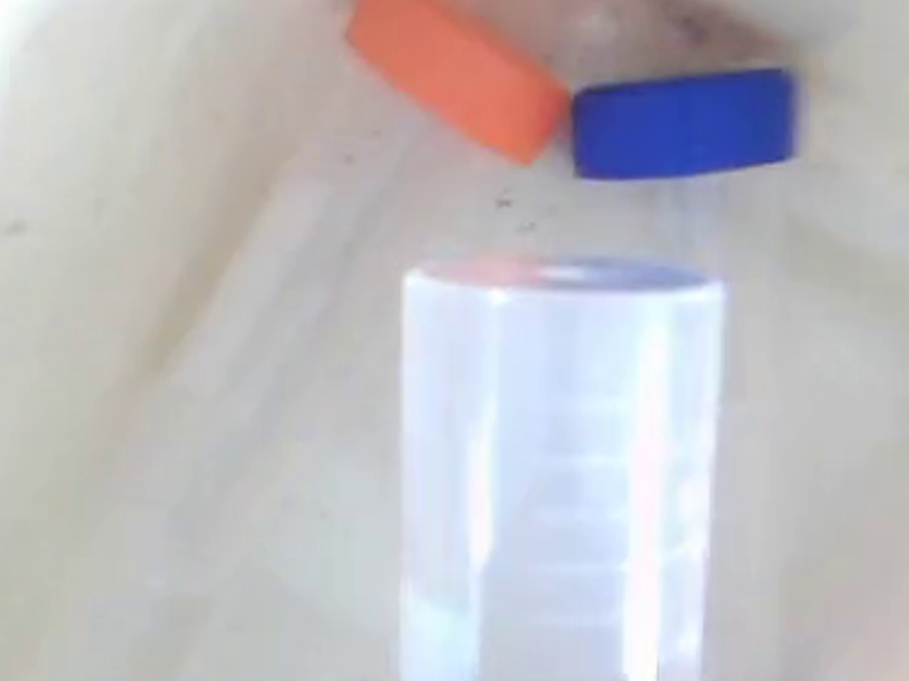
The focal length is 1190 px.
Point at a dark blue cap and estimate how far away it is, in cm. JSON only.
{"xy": [687, 124], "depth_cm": 17.2}
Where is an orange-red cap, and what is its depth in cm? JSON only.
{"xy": [456, 59], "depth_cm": 16.7}
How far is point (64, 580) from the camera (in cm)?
22.6
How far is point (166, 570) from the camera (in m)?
0.227
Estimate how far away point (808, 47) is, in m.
0.179
